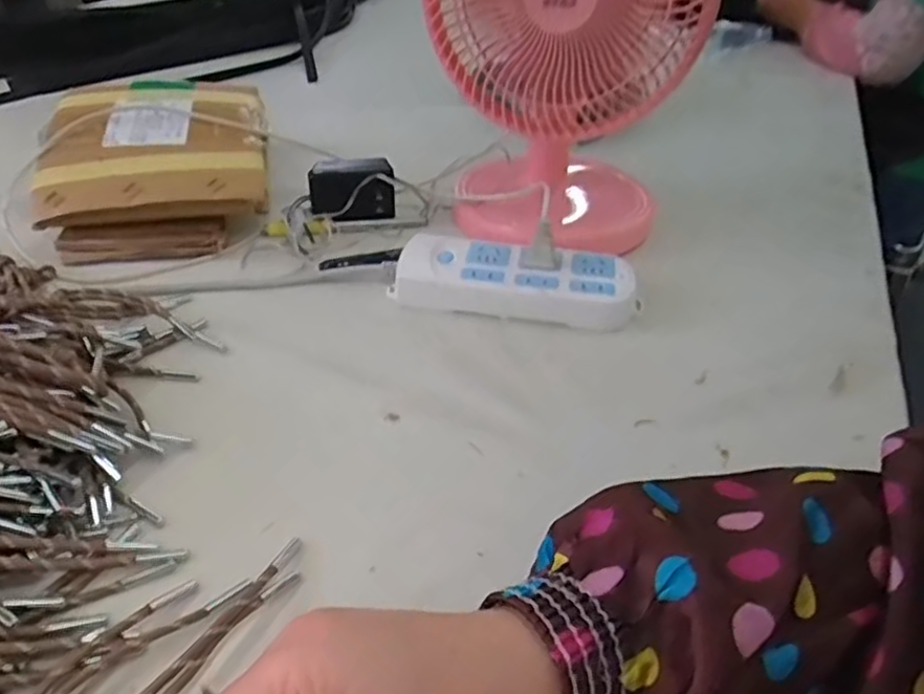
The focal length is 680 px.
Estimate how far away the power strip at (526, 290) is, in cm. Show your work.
Opposite edges: (396, 266), (638, 296)
Real span ≈ 19.5 cm
Span in the image = √((638 − 396)² + (296 − 266)²) = 244 px
Distance = focal length × real span / span in the image = 680 × 19.5 / 244 = 54.3 cm
